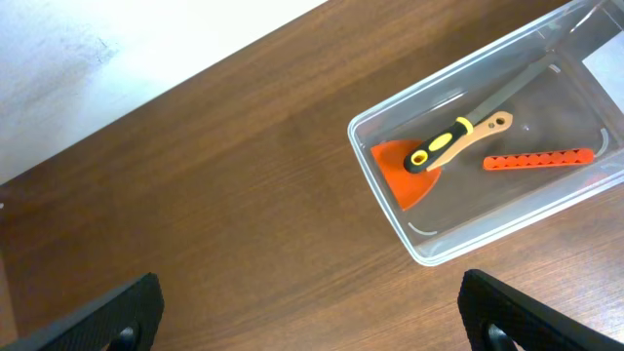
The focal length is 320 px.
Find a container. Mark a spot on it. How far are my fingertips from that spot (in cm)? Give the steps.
Where the fingertips would meet: at (309, 288), depth ≈ 9.5 cm
Container: at (480, 204), depth ≈ 41.9 cm
Forward = object depth - fingertip depth = 41.9 - 9.5 = 32.4 cm
Right of the fingertips ≈ 22.3 cm
Down from the fingertips ≈ 0.4 cm
Distance = sqrt(forward^2 + right^2 + down^2) = sqrt(32.4^2 + 22.3^2 + 0.4^2) = 39.3 cm
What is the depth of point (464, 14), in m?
0.46
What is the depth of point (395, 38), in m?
0.48
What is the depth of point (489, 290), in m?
0.08
